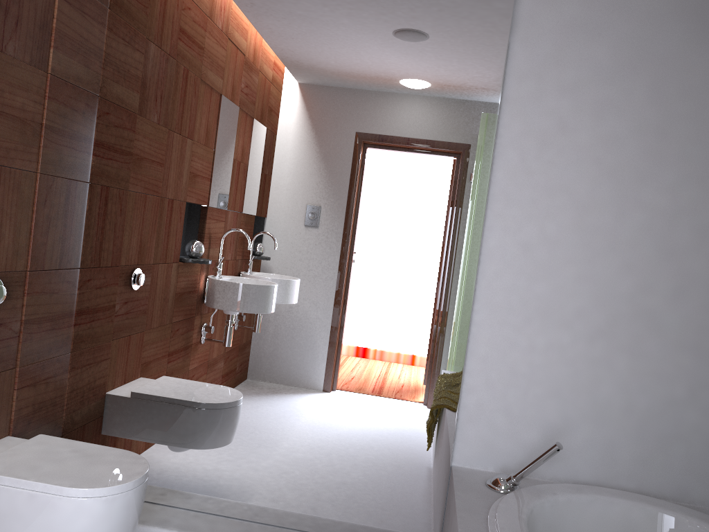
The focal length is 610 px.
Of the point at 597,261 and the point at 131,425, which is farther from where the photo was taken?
the point at 131,425

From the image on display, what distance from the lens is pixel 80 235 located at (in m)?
2.25

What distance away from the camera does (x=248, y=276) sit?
2.20 meters

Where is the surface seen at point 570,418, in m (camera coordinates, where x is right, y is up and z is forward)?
(0.74, -0.52, 2.09)

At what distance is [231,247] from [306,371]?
20.4 inches

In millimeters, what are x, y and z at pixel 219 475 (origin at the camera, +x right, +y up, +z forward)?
(-489, -761, 2230)

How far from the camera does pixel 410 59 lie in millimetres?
2107

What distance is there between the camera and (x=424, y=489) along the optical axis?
84.3 inches

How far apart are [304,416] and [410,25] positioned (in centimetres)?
141

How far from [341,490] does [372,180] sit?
3.60 ft

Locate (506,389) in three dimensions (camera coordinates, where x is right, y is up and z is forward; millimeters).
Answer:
(524, -426, 2118)

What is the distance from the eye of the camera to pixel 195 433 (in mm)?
2238

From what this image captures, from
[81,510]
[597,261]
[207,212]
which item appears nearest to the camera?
[81,510]

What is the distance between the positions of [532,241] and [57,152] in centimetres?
163

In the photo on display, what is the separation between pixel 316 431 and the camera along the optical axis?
218 centimetres

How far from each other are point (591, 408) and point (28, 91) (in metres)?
2.08

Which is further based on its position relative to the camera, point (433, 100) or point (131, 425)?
point (131, 425)

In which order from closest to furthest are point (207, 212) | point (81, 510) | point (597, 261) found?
1. point (81, 510)
2. point (597, 261)
3. point (207, 212)

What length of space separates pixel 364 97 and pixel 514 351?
102 cm

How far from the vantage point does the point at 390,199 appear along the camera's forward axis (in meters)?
2.13

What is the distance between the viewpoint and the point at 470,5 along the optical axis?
2078 mm

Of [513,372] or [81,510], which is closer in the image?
[81,510]

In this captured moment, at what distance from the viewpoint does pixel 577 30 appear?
206cm
